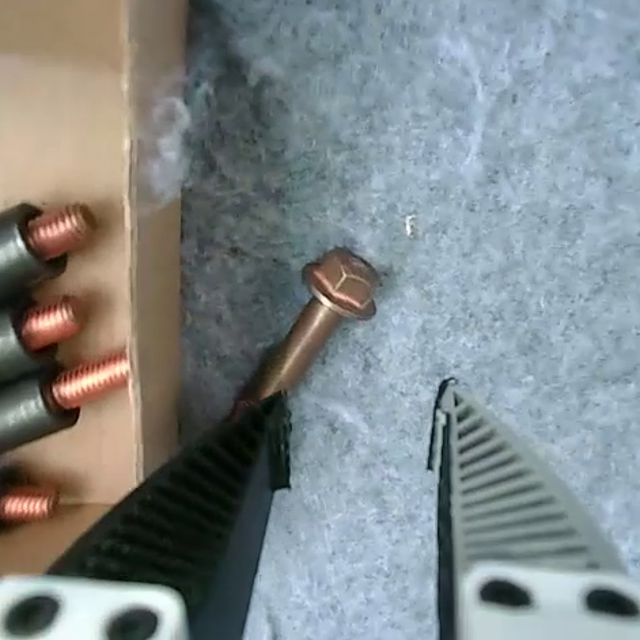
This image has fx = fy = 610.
The length of the copper bolt at pixel column 57, row 233 is about 0.6 inches.
The camera is separated from the copper bolt at pixel column 57, row 233 by 5.3 inches.
The range from the camera to the copper-coloured flanged bolt at pixel column 341, row 280 is 5.7 inches.
Measured in 3D, the distance from the copper-coloured flanged bolt at pixel column 341, row 280 to the brown cardboard box at pixel column 23, row 89 is 3.2 inches.
